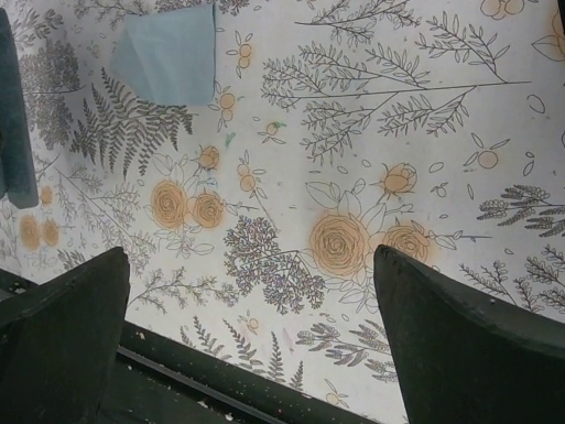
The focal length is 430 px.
The width of the light blue cloth is 70 mm.
